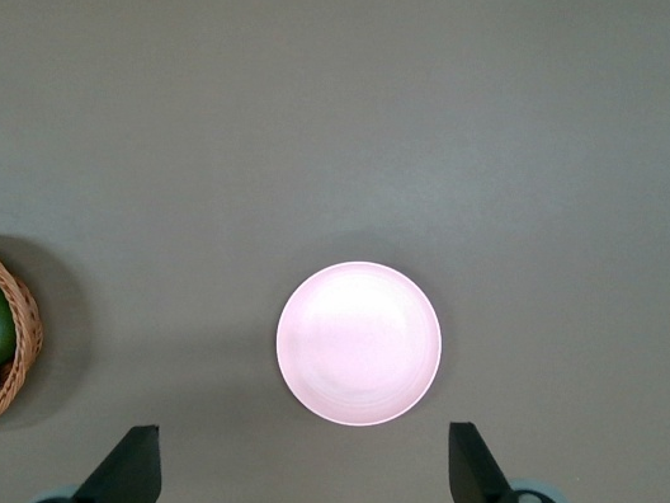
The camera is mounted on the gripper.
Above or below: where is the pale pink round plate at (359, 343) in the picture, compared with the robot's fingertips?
The pale pink round plate at (359, 343) appears above the robot's fingertips in the picture.
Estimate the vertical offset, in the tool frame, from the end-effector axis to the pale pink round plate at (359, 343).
It's 10.1 centimeters down.
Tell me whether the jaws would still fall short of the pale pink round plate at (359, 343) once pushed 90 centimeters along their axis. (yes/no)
No
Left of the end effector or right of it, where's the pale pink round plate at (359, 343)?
The answer is right.
